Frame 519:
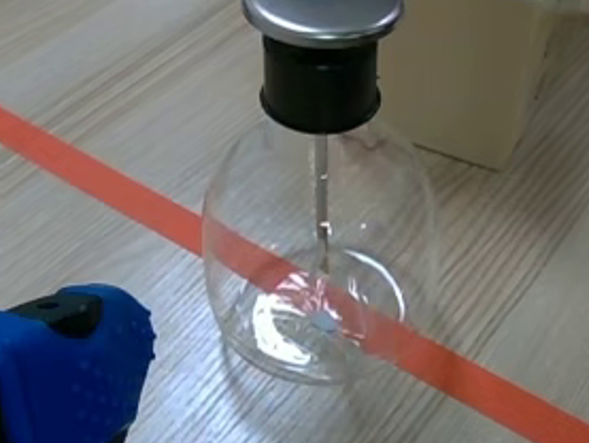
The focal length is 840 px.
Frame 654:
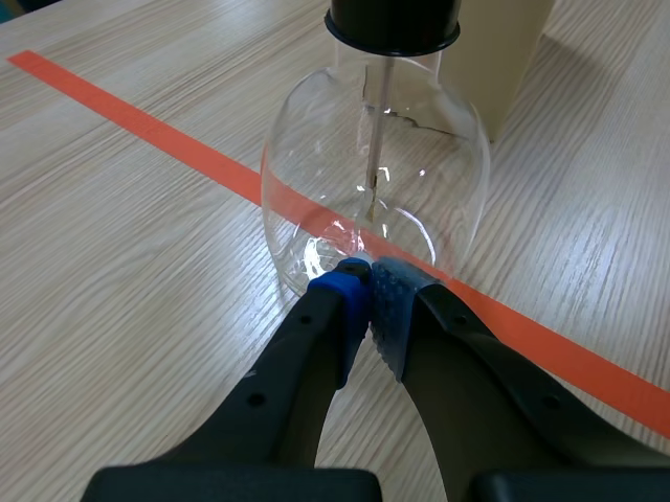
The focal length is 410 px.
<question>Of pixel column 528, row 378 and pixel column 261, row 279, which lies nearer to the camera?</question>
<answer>pixel column 528, row 378</answer>
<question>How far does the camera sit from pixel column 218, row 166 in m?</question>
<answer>0.252 meters</answer>
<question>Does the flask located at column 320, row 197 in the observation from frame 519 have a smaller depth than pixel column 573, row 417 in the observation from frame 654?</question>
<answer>no</answer>
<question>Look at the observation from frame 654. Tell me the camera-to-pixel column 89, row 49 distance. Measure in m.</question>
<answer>0.336 meters</answer>
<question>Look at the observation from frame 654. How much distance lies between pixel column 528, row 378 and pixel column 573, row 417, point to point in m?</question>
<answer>0.010 meters</answer>
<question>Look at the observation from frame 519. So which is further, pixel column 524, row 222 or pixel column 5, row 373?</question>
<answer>pixel column 524, row 222</answer>
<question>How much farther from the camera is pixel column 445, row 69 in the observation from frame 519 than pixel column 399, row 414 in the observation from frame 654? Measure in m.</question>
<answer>0.236 meters</answer>
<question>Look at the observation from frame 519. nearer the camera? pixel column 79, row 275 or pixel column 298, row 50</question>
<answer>pixel column 298, row 50</answer>
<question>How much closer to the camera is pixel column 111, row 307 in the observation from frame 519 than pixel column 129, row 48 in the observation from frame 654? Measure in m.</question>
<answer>0.232 meters</answer>
